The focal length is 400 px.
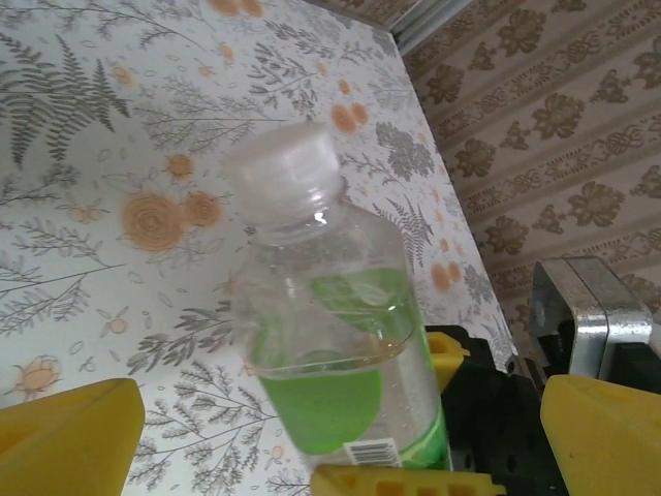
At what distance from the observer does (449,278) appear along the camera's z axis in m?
0.55

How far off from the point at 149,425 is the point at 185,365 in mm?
42

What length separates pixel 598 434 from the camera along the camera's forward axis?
0.248 ft

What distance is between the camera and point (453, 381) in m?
0.19

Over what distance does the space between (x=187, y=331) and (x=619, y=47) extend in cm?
62.7

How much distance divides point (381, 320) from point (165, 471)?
0.22m

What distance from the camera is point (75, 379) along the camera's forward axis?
0.23 meters

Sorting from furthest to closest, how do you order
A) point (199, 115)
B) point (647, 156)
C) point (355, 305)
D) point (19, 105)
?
point (647, 156), point (199, 115), point (19, 105), point (355, 305)

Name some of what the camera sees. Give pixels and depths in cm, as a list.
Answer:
- white cap (281, 166): 9.9 cm

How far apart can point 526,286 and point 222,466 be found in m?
0.56

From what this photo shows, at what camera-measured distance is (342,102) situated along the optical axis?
50.2 centimetres

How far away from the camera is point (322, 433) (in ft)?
0.43

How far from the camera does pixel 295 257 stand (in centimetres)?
11.1

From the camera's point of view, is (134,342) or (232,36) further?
(232,36)

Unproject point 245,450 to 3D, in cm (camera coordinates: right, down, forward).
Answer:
(-6.3, 14.4, 28.5)

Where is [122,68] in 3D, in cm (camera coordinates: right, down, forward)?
(-16.6, -14.1, 31.3)

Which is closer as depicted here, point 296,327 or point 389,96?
point 296,327

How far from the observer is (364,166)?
19.30 inches
